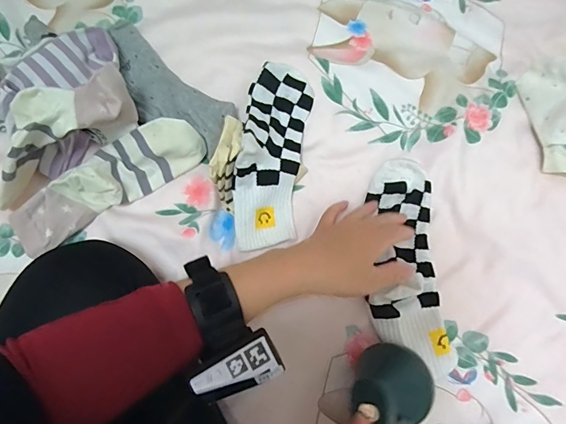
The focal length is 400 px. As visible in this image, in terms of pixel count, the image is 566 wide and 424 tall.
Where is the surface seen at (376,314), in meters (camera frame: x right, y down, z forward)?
(0.097, 0.107, 0.425)

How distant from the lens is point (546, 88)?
1.555ft

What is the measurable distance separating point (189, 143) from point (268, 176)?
0.098 m

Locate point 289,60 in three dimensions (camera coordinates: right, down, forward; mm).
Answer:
(8, -191, 492)

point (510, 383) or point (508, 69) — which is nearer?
point (510, 383)

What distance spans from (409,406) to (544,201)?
279 millimetres

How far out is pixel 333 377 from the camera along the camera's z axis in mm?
425

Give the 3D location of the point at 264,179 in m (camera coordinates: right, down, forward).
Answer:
(-0.021, -0.036, 0.436)

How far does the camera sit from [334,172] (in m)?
0.474

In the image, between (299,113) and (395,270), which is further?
(299,113)

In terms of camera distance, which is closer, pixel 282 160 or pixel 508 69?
pixel 282 160

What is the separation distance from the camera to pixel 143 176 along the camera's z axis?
453 mm

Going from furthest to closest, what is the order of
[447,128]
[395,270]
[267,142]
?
[447,128], [267,142], [395,270]

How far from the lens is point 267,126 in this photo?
1.464ft

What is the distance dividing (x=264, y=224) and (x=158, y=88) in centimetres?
20.7

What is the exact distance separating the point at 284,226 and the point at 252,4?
0.982 ft

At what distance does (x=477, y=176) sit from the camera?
1.541 ft

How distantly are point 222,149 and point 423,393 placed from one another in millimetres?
300

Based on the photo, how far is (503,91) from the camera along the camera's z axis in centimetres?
48.7

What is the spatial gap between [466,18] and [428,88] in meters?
0.126

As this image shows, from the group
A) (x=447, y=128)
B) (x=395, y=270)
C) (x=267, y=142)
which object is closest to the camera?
(x=395, y=270)

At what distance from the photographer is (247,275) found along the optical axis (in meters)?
0.322

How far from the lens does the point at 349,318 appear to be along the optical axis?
0.437 m
